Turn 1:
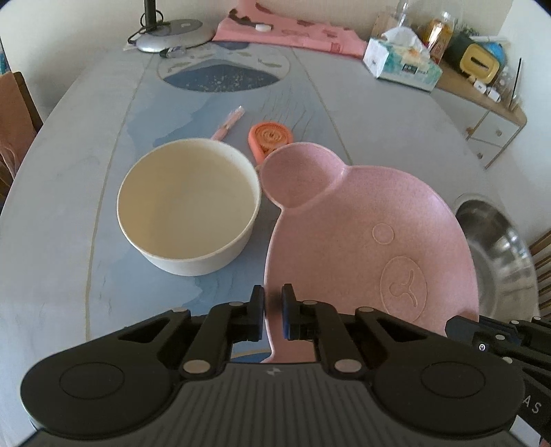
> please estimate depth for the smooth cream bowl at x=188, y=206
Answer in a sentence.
I'd say 22.6 cm.
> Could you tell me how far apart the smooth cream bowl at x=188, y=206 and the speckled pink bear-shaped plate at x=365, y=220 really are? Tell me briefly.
Roughly 15.3 cm.
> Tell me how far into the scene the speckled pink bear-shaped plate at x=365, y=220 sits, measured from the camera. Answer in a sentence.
It's about 18.3 cm away.
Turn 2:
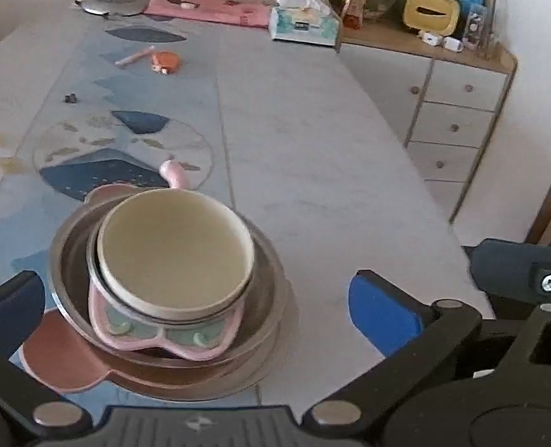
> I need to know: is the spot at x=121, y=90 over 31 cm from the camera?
Yes.
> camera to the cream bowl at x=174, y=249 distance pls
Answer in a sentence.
Its depth is about 33.8 cm.
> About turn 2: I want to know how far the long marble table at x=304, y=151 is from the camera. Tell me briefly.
Close to 70.6 cm.
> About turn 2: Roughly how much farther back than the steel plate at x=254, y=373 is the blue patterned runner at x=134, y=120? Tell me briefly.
Approximately 33.6 cm.
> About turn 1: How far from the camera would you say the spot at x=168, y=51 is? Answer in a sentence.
The spot at x=168, y=51 sits about 37.6 cm away.
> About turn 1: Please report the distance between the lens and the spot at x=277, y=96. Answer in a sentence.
That's 34.5 cm.
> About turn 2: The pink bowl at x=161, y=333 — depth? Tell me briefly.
30.0 cm.
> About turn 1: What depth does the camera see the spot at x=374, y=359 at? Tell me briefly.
6.7 cm.
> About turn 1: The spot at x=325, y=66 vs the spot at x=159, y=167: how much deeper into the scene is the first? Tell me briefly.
Roughly 22.5 cm.
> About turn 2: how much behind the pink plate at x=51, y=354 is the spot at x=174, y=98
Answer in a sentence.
The spot at x=174, y=98 sits 46.3 cm further back.
